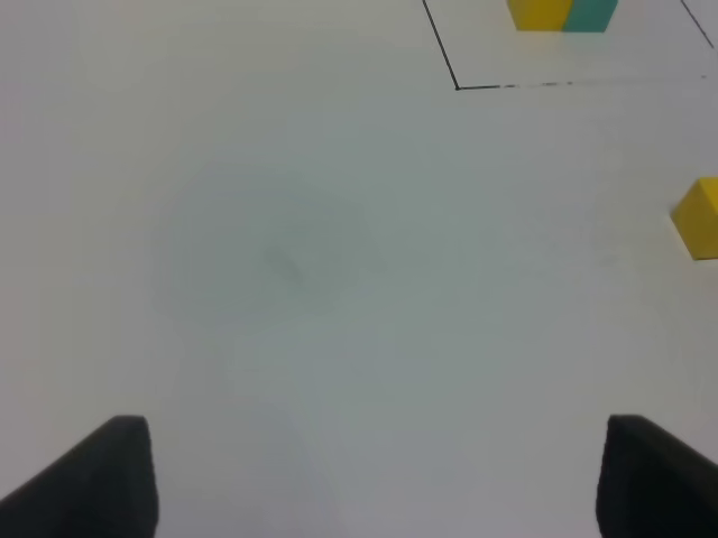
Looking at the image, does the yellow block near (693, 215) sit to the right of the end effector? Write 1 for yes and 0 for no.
1
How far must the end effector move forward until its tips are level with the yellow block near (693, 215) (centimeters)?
It's 31.3 centimetres.
